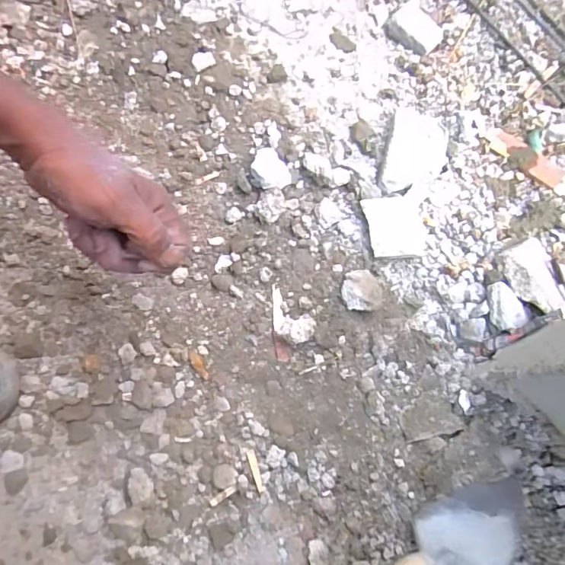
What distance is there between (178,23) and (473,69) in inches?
16.25

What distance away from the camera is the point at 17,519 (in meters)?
0.45

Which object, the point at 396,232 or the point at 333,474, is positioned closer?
the point at 333,474

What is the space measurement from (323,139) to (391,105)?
108 millimetres

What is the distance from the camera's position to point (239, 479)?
0.46 metres

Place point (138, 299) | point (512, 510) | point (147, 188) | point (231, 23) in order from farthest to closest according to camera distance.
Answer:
1. point (231, 23)
2. point (138, 299)
3. point (512, 510)
4. point (147, 188)

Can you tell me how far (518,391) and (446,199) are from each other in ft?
0.85

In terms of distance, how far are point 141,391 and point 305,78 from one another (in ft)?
1.49

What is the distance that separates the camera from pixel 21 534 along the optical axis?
1.475 ft

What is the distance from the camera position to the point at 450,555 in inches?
16.57

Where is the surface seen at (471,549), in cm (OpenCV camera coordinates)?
(17.9, 25.2, 42.2)

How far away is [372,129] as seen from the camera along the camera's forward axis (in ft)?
1.96

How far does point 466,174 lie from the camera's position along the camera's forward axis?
0.59 meters

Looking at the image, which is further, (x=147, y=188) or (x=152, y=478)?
(x=152, y=478)

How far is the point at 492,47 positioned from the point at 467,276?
342mm

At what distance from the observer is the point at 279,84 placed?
606mm

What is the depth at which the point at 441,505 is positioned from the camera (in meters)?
0.46

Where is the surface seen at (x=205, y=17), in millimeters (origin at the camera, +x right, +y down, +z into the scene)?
(-106, -366, 619)

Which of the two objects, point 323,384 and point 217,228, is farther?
point 217,228

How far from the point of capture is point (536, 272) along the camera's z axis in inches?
20.51

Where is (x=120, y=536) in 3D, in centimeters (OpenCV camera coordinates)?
(-16.0, 25.0, 44.1)

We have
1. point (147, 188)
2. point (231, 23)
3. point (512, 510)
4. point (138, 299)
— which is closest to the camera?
point (147, 188)

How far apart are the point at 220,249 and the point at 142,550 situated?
0.33 m
